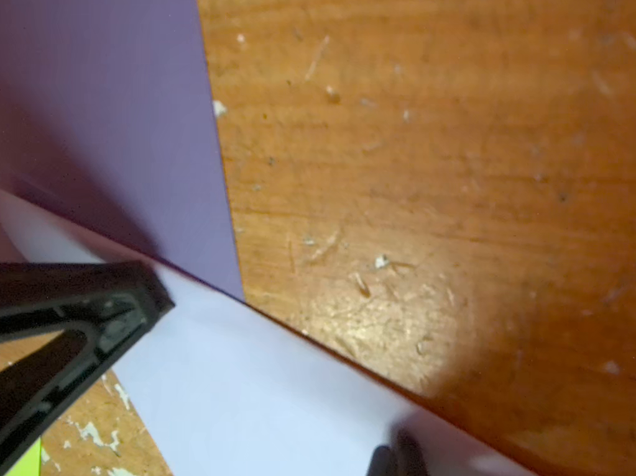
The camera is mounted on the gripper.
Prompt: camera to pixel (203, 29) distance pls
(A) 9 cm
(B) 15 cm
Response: A

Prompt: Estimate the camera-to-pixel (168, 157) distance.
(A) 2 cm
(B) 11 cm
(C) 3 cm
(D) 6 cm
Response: B

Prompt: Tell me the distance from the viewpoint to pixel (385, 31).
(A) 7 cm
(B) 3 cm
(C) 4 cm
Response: A

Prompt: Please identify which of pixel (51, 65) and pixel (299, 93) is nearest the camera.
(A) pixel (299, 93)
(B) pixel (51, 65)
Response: A

